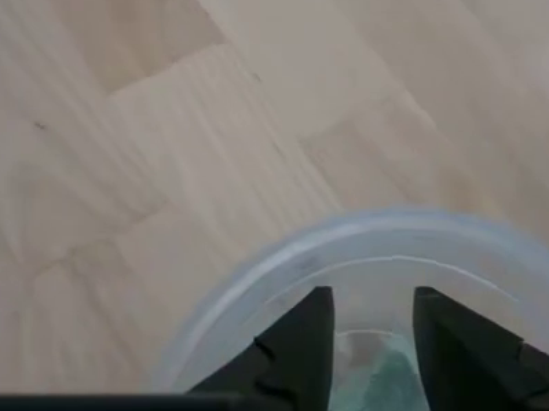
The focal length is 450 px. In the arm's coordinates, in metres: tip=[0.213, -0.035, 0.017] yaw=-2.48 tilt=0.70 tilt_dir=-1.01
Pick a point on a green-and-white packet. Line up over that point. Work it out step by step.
Green-and-white packet: pixel (370, 404)
Going straight down, the gripper lands at: (353, 320)
Offset right in the image ≈ 0.005 m
Offset up in the image ≈ -0.025 m
Image right, in the arm's axes = (cos(yaw), sin(yaw)) = (cos(-2.48), sin(-2.48)) = (-0.789, -0.614)
Image up, in the arm's axes = (-sin(yaw), cos(yaw)) = (0.614, -0.789)
Move = offset right × image right + offset up × image up = 0.005 × (-0.789, -0.614) + (-0.025) × (0.614, -0.789) = (-0.019, 0.017) m
Goal = tip + move = (0.213, -0.035) + (-0.019, 0.017) = (0.194, -0.018) m
Length of the move = √((-0.019)² + 0.017²) = 0.025 m
Already lined up (within 0.02 m)? 0.025 ≥ 0.02, so no
